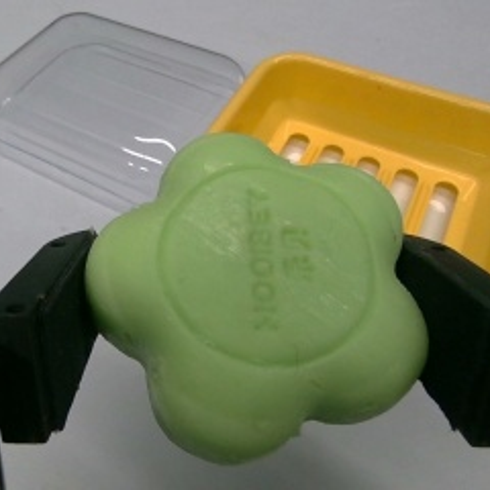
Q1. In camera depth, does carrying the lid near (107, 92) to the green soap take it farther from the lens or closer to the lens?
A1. Closer.

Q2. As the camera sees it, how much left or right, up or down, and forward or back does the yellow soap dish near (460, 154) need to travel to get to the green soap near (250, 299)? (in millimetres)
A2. 109 mm to the left; 49 mm down; 129 mm back.

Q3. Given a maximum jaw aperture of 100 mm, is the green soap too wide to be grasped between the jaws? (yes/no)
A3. No.

